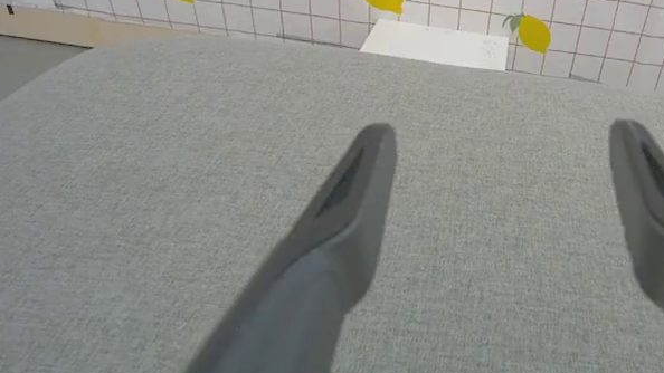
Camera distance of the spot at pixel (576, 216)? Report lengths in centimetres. 24.9 cm.
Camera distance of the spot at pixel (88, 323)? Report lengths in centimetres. 24.0 cm.
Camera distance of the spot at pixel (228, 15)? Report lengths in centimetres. 97.2 cm.
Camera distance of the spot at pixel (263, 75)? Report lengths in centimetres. 37.8 cm.
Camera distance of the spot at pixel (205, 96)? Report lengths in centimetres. 36.0 cm.
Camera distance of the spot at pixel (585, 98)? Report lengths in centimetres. 33.2 cm.
